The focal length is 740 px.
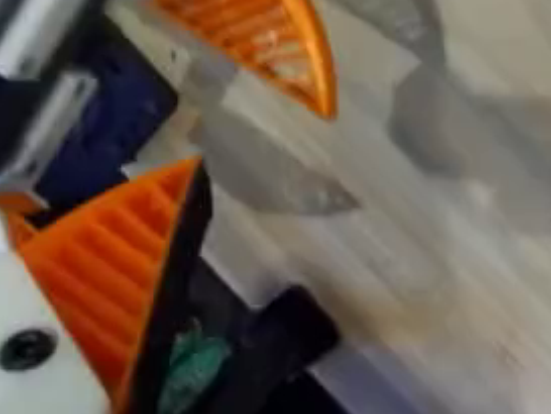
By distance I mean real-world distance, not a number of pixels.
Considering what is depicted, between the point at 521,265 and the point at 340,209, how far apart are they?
0.11m

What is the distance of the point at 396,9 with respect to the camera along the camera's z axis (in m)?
0.38

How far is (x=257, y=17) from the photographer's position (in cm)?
25.8

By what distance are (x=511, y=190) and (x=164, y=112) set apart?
21.1 centimetres

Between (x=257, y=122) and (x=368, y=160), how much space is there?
2.80 inches

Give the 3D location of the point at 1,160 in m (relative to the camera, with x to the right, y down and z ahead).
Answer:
(-0.102, -0.018, 0.293)

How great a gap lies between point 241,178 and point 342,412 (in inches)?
6.45

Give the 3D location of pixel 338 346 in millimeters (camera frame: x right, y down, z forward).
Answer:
(40, 87, 468)

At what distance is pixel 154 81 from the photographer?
0.45 meters

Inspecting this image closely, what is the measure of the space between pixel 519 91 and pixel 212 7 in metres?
0.18

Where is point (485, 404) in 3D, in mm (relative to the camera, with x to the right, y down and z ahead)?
(125, 118, 437)

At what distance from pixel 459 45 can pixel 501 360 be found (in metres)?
0.18

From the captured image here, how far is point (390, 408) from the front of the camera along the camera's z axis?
0.47 meters

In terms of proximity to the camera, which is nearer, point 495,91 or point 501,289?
point 495,91

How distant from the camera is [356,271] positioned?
1.460 ft

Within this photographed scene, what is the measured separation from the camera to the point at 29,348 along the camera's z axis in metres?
0.15

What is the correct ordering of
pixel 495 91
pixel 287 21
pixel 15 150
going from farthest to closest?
pixel 495 91, pixel 15 150, pixel 287 21

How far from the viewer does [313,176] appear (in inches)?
17.18

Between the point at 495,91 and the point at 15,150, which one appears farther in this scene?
the point at 495,91

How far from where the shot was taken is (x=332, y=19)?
1.314ft

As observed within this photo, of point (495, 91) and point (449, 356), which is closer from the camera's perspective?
point (495, 91)

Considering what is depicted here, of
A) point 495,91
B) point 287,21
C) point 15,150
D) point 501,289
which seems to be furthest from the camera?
point 501,289

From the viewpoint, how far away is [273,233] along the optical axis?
1.512 feet
